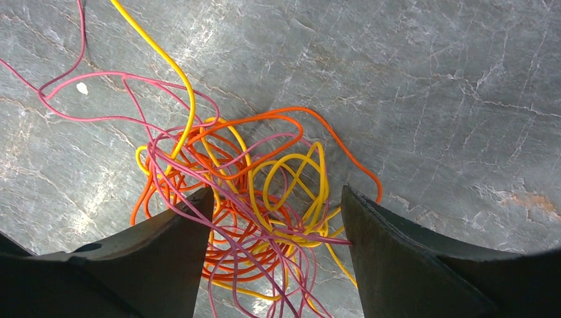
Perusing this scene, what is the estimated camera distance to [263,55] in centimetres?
14.5

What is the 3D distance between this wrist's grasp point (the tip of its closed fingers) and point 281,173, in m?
0.019

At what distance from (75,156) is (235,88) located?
12.0cm

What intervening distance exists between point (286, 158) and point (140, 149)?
0.279ft

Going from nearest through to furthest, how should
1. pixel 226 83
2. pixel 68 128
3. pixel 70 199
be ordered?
pixel 226 83 < pixel 68 128 < pixel 70 199

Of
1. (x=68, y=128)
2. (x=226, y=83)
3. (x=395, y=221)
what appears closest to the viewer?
(x=395, y=221)

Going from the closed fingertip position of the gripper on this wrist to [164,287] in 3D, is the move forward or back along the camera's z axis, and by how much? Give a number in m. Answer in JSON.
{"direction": "back", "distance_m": 0.063}

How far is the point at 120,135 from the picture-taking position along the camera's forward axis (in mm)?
175

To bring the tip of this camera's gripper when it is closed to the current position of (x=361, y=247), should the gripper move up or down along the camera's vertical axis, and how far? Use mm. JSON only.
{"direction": "down", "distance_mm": 18}

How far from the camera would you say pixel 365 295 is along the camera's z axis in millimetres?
110

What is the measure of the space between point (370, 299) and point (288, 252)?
0.073m

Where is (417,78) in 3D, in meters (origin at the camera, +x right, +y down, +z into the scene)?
(0.067, -0.039, 0.138)

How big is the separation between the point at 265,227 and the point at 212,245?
5.0 cm

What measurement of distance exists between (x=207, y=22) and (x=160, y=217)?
0.326 ft

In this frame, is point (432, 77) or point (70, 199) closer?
point (432, 77)

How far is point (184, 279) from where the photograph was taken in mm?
103

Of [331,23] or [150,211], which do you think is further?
[150,211]

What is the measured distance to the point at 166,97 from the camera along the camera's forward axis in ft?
0.529

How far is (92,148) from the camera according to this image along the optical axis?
0.595ft

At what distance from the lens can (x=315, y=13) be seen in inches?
5.30

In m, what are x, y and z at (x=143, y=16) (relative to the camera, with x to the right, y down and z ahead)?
(-0.071, -0.074, 0.148)

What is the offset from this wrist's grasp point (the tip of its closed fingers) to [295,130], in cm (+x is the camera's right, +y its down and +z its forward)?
(1.0, -3.3, 0.7)

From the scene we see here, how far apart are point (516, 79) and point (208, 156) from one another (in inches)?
6.33

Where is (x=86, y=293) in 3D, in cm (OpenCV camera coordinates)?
(-3.7, 2.6, 5.4)

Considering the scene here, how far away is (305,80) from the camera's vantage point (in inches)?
5.76

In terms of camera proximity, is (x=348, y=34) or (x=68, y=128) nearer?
(x=348, y=34)

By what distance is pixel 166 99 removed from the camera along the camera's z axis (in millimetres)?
162
